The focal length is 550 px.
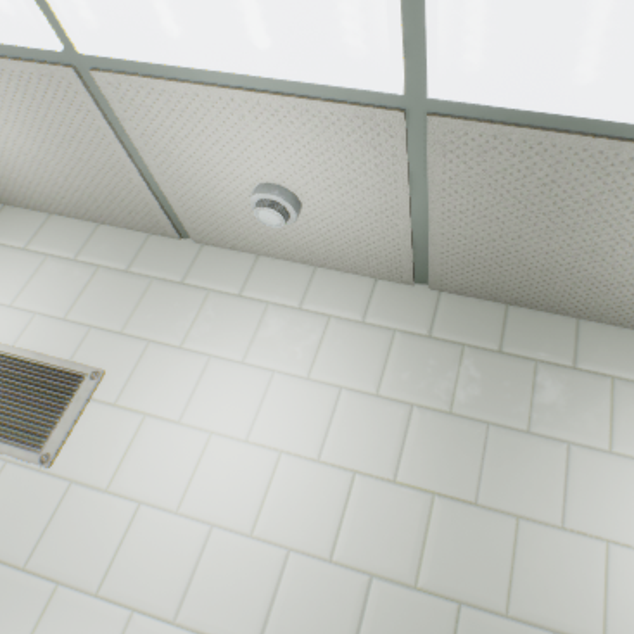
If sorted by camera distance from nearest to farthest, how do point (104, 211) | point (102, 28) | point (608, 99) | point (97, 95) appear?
point (608, 99) < point (102, 28) < point (97, 95) < point (104, 211)

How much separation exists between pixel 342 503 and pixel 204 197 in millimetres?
1126

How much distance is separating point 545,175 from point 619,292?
0.59 metres

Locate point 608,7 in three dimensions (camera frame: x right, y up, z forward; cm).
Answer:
(55, 58, 91)

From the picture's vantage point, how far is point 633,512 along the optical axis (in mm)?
1621

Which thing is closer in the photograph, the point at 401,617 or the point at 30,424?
the point at 401,617

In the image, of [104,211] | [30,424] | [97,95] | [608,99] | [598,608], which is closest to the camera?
[608,99]

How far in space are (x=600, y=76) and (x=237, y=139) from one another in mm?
1038

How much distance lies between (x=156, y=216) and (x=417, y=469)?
1.38 meters

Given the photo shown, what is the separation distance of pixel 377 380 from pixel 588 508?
0.74m

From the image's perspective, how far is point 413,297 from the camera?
2063 mm

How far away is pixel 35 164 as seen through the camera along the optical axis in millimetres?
2220

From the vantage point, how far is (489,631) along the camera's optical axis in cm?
158

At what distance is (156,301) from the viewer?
2259 millimetres

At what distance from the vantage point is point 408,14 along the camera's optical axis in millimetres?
1088

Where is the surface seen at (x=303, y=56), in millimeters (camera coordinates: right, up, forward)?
(-34, 637, 1277)

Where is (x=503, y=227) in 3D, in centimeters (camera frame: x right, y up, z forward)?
(57, 27, 160)

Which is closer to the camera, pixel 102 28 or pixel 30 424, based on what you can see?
pixel 102 28

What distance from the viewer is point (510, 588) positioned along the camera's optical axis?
5.28ft

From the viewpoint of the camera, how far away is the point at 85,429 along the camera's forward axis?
6.78 feet

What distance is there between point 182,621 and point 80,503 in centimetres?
49

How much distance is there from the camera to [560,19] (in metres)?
0.96

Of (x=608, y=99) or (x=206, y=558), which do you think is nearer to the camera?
(x=608, y=99)
